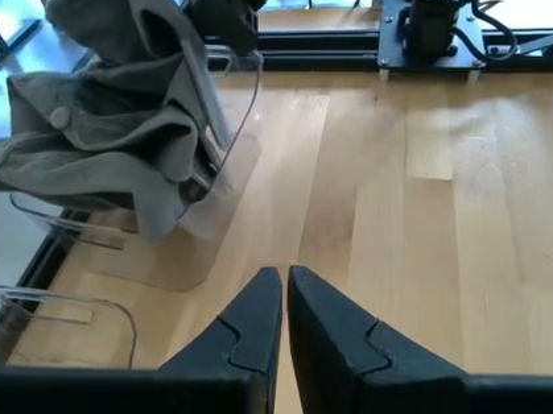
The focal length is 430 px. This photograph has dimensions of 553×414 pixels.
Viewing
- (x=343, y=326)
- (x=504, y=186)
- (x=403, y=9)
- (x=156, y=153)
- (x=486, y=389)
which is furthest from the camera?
(x=403, y=9)

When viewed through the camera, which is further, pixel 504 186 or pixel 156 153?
pixel 504 186

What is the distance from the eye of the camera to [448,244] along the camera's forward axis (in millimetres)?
403

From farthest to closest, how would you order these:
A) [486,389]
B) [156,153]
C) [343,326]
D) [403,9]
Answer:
[403,9], [156,153], [343,326], [486,389]

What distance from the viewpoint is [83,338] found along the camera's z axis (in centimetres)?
37.3

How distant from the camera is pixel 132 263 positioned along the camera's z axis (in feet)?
1.38

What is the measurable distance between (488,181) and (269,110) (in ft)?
0.88

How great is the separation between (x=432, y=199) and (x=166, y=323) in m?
0.28

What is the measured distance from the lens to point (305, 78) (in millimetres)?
598

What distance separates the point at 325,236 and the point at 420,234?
8.8 centimetres

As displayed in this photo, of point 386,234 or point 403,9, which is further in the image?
point 403,9

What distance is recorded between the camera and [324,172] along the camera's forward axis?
479mm

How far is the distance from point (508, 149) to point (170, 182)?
36.6 centimetres

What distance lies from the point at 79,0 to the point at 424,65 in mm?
411

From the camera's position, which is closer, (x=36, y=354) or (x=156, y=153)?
(x=156, y=153)

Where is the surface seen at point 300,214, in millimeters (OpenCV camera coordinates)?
(23, 8, 442)

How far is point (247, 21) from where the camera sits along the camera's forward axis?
0.32 metres

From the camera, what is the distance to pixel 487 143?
0.48 metres

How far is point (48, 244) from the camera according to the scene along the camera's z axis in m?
0.42

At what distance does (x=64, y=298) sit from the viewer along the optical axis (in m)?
0.40

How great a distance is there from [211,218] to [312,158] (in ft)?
0.44

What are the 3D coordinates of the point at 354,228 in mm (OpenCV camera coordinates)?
(75, 21, 425)

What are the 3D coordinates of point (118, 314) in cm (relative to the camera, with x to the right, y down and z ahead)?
(-14.8, 10.1, 38.6)
